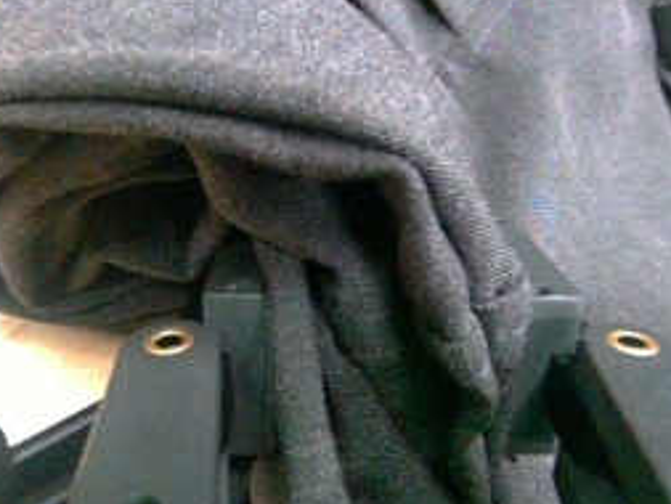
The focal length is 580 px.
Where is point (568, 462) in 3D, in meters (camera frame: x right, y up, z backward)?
(0.030, -0.027, -0.073)

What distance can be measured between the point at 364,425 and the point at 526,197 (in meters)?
0.058

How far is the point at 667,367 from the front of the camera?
0.219 ft

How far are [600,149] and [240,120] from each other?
3.86 inches

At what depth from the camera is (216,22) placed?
6.5cm

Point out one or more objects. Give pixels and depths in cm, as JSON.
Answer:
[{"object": "grey cloth", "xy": [301, 104], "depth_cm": 6.1}]

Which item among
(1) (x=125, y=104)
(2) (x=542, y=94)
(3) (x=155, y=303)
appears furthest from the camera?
(2) (x=542, y=94)

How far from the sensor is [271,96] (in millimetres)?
60

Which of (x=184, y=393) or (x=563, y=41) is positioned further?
(x=563, y=41)

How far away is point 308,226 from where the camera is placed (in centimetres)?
7.5

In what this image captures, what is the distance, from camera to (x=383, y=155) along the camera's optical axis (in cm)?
6.4

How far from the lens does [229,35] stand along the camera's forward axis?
6.4 cm

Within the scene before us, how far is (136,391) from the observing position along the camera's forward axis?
0.062 m

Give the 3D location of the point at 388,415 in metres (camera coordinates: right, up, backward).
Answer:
(0.007, -0.023, -0.079)

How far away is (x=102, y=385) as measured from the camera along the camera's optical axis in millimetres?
105

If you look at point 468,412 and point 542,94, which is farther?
point 542,94

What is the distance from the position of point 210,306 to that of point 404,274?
0.025 metres
